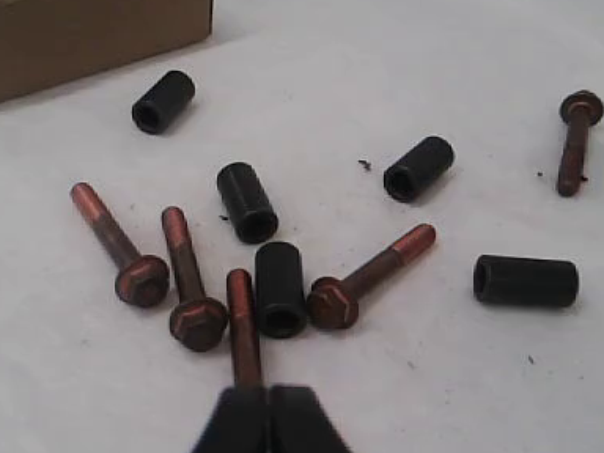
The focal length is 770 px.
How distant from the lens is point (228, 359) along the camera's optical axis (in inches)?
10.19

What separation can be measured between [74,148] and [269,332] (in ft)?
0.45

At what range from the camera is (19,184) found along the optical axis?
1.042ft

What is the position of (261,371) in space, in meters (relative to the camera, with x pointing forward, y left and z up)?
(0.250, 0.013, -0.047)

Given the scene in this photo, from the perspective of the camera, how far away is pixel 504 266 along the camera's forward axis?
292 millimetres

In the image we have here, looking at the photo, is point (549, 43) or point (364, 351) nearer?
point (364, 351)

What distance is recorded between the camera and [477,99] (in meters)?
0.42

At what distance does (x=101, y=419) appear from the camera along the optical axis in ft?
0.77

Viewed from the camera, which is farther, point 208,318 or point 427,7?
point 427,7

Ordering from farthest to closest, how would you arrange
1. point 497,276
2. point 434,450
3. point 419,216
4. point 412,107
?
point 412,107, point 419,216, point 497,276, point 434,450

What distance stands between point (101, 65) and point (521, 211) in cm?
21.5

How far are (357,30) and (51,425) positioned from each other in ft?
1.04

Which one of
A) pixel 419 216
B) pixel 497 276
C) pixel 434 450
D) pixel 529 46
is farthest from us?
pixel 529 46

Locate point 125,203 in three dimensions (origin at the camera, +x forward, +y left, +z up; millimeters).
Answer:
(317, 73, 9)

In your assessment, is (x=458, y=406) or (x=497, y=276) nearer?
(x=458, y=406)

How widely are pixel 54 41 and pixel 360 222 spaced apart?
16.8cm

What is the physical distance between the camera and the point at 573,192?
357 mm

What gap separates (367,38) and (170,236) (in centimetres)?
22.4

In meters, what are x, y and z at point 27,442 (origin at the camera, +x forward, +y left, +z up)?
(0.225, 0.081, -0.064)

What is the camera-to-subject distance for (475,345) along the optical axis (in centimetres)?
27.9

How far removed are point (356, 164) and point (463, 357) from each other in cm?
11.9

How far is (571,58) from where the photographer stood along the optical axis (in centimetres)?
46.8

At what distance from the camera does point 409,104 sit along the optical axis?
40.8cm
